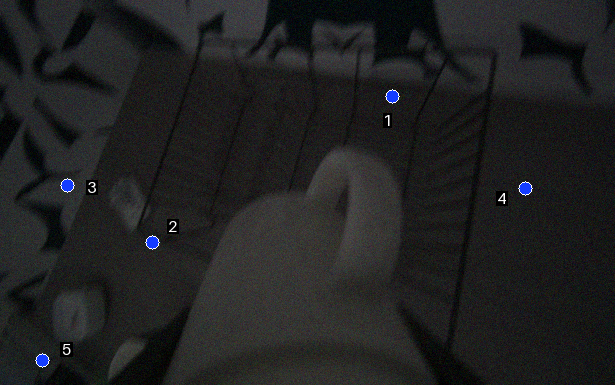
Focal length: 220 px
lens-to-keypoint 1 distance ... 15.9 inches
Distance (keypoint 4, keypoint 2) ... 27.0 inches
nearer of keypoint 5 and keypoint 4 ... keypoint 4
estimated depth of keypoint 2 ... 18.6 inches
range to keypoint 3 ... 22.8 inches
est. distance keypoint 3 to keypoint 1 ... 32.5 inches
